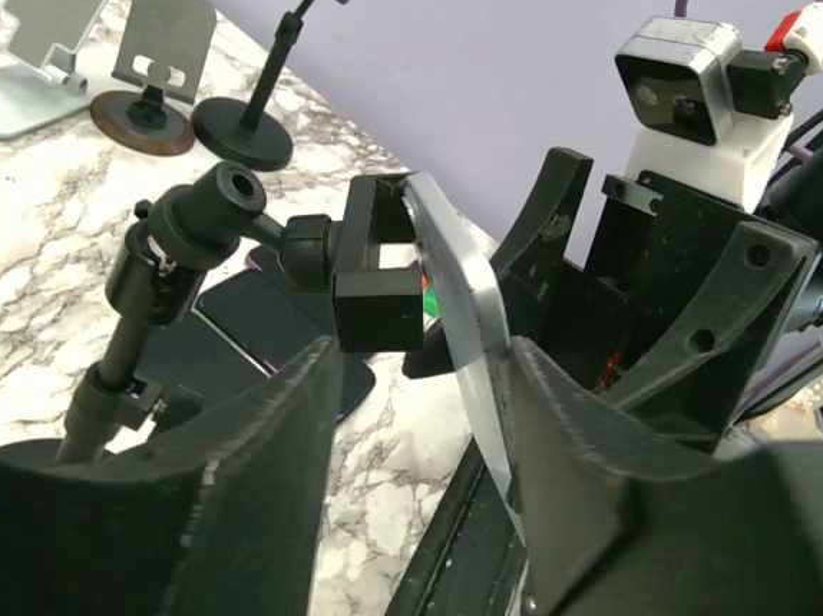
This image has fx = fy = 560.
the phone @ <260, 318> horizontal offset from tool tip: 14.8 cm to the left.
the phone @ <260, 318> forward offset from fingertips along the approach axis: 18.8 cm.
